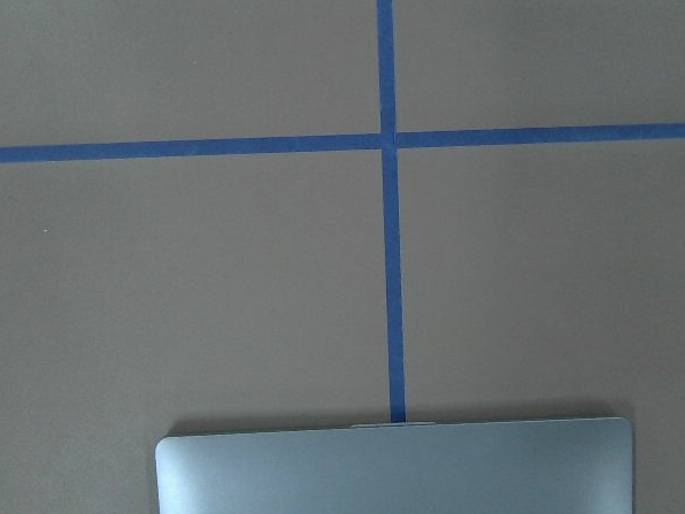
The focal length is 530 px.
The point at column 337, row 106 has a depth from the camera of three hundred thirty-four millimetres.
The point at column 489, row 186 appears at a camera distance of three hundred thirty-nine millimetres.
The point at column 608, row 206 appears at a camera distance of three hundred thirty-nine millimetres.
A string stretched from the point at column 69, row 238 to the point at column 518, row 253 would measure two hundred eighty-eight millimetres.
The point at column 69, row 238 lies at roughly three hundred forty-two millimetres from the camera.
